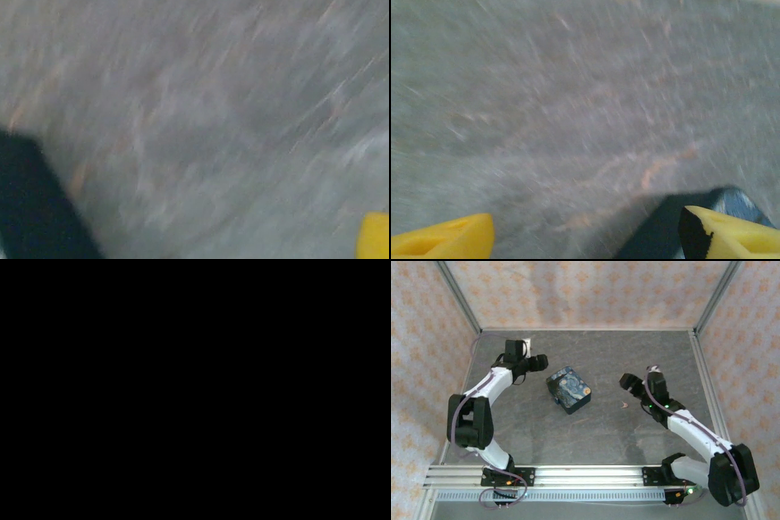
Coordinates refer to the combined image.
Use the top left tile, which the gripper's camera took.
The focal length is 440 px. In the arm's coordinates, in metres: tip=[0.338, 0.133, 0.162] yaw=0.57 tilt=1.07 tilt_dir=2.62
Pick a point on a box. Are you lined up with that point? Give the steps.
Box: at (35, 254)
Spot straight below the gripper: (379, 255)
Gap right in the picture ≈ -0.167 m
Gap up in the picture ≈ 0.003 m
Picture right, in the arm's axes = (cos(yaw), sin(yaw)) = (cos(0.57), sin(0.57)) = (0.842, 0.540)
Picture up, in the arm's axes = (-sin(yaw), cos(yaw)) = (-0.540, 0.842)
Move = gap right × picture right + gap up × picture up = -0.167 × (0.842, 0.540) + 0.003 × (-0.540, 0.842) = (-0.142, -0.088) m
Goal = tip + move = (0.338, 0.133) + (-0.142, -0.088) = (0.196, 0.045) m
Distance to move = √((-0.142)² + (-0.088)²) = 0.167 m
Lined up (within 0.02 m)? 0.167 ≥ 0.02, so no
